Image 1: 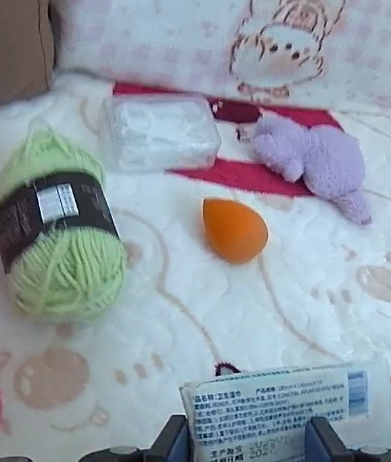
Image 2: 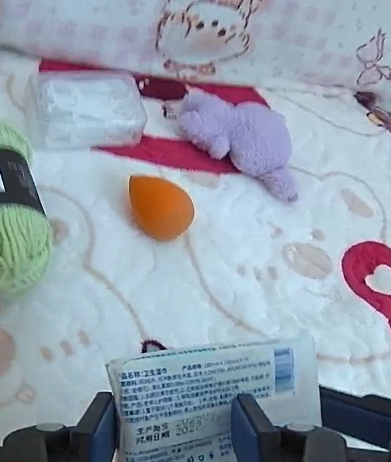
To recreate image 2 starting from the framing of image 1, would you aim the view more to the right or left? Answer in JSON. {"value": "right"}
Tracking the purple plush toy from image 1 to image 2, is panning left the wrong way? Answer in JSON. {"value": "no"}
